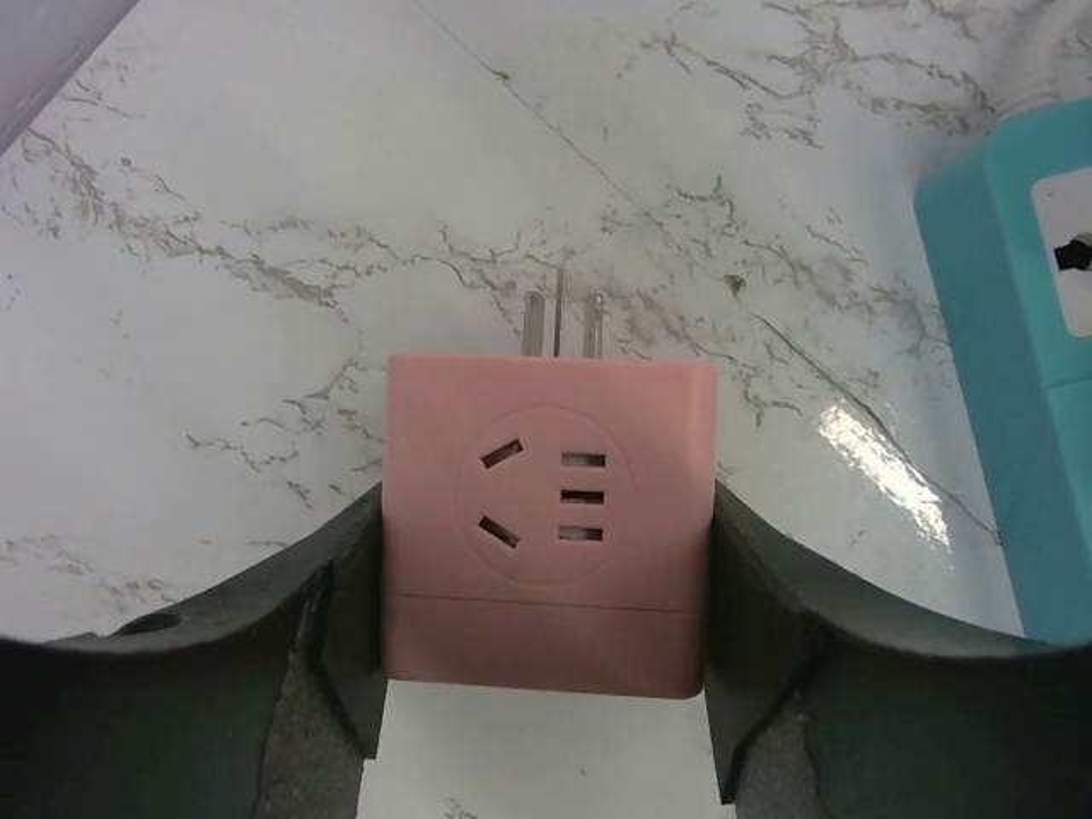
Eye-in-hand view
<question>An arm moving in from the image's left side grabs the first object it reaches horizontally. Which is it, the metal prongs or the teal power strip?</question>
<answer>The metal prongs.</answer>
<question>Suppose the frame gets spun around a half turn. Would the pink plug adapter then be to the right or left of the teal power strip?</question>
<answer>Right.</answer>
